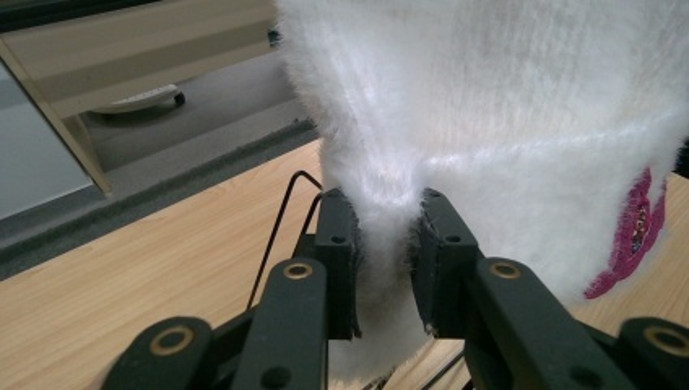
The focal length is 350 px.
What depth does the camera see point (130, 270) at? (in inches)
15.4 in
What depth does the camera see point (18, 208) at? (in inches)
46.4 in
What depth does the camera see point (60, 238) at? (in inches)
48.3 in
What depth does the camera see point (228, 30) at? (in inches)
51.2 in
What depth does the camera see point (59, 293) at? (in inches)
14.7 in
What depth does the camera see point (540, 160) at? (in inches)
4.6 in
